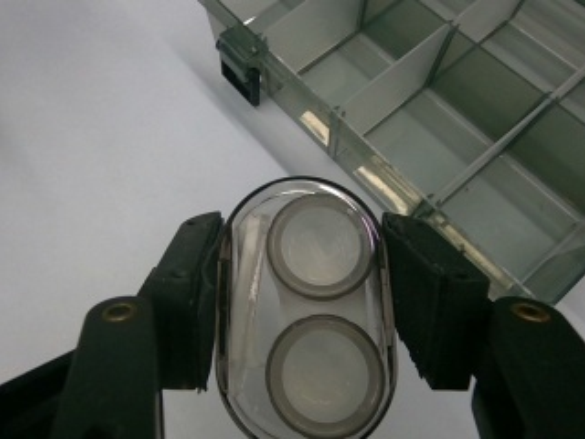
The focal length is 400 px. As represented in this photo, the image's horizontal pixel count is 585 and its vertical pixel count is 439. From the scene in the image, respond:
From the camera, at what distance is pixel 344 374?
0.08 meters

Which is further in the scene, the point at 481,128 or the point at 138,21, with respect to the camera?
the point at 138,21

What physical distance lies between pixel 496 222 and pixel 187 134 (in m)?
0.15

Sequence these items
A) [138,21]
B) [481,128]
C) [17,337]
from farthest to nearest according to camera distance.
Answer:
[138,21] → [481,128] → [17,337]

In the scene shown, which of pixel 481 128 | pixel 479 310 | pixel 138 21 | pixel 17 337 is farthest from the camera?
pixel 138 21

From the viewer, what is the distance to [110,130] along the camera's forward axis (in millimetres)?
200

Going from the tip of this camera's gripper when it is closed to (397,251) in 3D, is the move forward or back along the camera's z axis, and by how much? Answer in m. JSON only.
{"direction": "back", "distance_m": 0.031}

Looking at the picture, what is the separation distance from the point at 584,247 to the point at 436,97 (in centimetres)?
9.3

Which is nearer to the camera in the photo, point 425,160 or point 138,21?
point 425,160

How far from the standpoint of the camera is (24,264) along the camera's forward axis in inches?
6.98

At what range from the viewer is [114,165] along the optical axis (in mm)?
193

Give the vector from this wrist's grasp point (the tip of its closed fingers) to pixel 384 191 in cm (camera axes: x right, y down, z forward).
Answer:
(3.6, -1.8, 5.4)

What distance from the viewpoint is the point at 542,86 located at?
0.20 metres

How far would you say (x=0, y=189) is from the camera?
0.19m

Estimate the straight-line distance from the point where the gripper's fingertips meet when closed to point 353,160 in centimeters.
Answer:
6.9

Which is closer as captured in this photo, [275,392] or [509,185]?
[275,392]

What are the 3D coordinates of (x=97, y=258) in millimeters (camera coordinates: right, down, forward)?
(-90, 18, 178)

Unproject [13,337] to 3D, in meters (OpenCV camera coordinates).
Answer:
(-0.123, 0.052, 0.167)

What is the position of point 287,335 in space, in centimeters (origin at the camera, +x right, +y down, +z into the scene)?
(-0.1, 2.3, 7.9)

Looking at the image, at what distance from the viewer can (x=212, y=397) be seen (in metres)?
0.16

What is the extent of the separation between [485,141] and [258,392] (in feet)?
0.55

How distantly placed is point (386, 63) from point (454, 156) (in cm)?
6.1

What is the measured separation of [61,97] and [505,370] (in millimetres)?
232

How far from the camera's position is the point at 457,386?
0.239 feet

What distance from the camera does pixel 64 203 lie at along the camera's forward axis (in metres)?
0.19

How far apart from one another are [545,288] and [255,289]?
0.12 meters

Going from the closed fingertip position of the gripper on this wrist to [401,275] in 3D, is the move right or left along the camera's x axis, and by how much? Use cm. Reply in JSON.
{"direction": "right", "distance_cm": 2.0}
